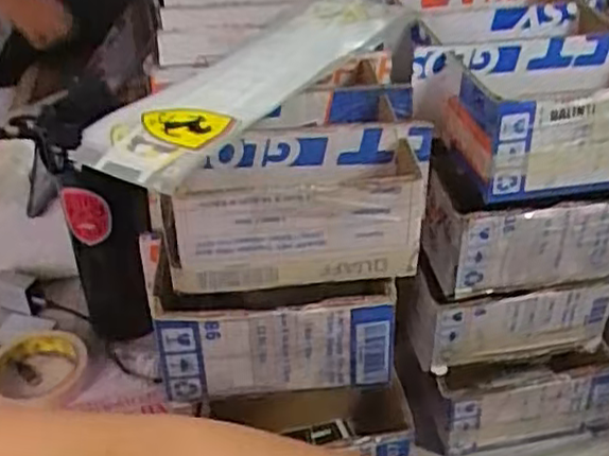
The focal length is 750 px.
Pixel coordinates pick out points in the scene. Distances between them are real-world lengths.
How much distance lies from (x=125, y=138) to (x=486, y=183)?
0.243 meters

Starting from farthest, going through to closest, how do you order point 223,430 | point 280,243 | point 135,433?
point 280,243 → point 223,430 → point 135,433

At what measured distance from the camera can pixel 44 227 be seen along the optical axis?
800 millimetres

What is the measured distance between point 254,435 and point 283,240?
0.138 meters

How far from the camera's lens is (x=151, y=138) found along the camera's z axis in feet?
1.511

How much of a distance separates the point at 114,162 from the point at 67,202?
248 millimetres

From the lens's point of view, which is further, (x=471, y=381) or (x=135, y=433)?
(x=471, y=381)

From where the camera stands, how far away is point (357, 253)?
0.460m

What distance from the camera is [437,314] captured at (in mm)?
599

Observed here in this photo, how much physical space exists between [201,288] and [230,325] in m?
0.029

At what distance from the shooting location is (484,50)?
56.8cm

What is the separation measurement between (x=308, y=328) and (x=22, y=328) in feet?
1.523

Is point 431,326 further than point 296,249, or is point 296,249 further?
point 431,326

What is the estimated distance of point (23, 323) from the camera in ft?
2.676

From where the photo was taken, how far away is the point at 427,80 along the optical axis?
1.858 ft

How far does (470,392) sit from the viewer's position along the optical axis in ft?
2.023

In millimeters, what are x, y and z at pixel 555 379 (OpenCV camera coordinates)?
(208, 125, 630)

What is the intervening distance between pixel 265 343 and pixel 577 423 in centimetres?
33.5

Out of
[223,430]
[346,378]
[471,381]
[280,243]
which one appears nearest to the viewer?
[223,430]

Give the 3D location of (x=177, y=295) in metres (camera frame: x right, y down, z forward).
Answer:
(-0.081, 0.043, 0.478)

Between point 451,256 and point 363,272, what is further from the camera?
point 451,256

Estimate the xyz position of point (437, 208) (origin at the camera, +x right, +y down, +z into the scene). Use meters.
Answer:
(0.105, -0.015, 0.591)

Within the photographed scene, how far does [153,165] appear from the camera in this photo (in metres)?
0.436
